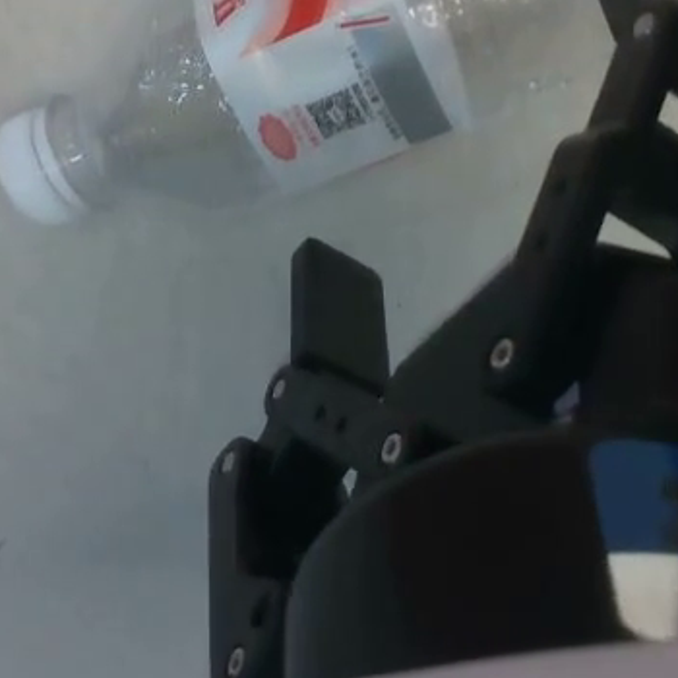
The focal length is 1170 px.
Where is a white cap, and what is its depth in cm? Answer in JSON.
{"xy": [28, 169], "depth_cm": 31.1}
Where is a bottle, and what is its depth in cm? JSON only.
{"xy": [372, 24], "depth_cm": 26.8}
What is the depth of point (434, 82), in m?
0.28
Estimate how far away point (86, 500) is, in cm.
45.2
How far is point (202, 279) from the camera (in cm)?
38.8
